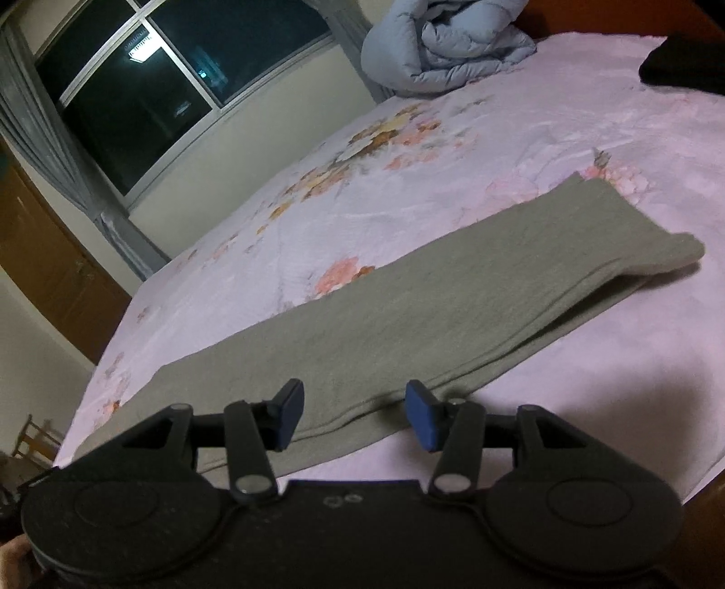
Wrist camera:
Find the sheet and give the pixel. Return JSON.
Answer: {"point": [498, 148]}
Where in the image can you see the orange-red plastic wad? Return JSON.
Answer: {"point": null}
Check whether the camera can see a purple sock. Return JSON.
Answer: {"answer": false}
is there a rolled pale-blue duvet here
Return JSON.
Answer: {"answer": true}
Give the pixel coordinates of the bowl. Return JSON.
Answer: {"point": null}
